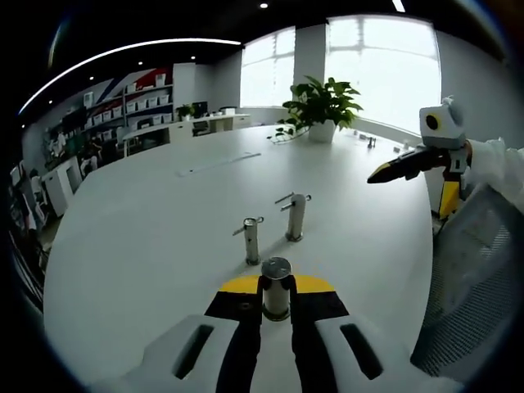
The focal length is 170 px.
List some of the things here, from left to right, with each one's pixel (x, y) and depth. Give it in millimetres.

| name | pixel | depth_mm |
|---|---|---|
| white storage bin | [142, 104] | 3203 |
| white storage bin | [152, 101] | 3418 |
| white storage bin | [160, 78] | 3245 |
| green potted plant | [185, 112] | 2677 |
| white cabinet | [242, 121] | 3134 |
| green potted plant | [315, 107] | 735 |

